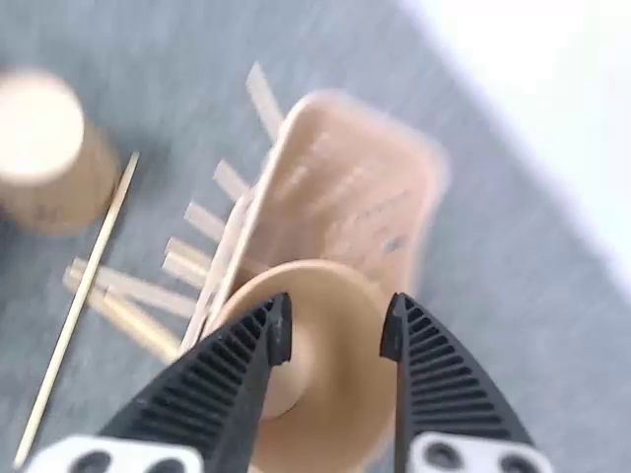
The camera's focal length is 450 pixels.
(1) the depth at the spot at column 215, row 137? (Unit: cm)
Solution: 35.4 cm
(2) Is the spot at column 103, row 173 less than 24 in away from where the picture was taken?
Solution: yes
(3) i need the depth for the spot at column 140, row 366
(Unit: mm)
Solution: 304 mm
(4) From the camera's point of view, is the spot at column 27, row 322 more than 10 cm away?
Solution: yes
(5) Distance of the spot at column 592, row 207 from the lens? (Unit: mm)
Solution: 443 mm
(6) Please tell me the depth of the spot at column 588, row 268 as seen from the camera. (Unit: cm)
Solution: 46.4 cm
